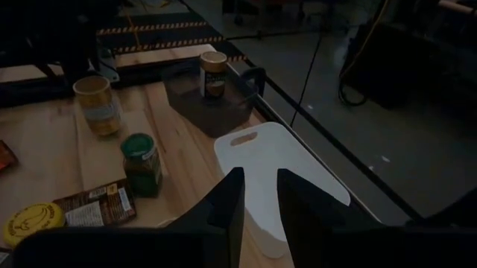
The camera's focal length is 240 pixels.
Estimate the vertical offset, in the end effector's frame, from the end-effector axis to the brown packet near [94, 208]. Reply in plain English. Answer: Move 6.8 in down.
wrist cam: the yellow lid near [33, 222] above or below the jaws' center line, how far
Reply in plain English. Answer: 4.5 in down in the wrist view.
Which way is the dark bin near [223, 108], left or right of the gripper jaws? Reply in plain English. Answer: Left, as far as I can tell.
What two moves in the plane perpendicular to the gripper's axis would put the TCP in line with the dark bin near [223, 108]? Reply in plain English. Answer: The sideways and vertical offset from the gripper's axis to the dark bin near [223, 108] is 1.7 in left and 2.4 in down.
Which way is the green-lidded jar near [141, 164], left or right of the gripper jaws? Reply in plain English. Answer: Going by the photo, left.
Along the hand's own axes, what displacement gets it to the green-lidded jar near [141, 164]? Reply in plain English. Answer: Go 5.8 in left, 3.9 in down and 8.0 in forward.
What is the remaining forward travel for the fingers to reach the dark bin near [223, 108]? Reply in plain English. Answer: 14.1 in more.
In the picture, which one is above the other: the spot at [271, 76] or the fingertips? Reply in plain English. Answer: In the picture, the spot at [271, 76] is above the fingertips.
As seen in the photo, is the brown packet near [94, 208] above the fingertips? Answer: No.
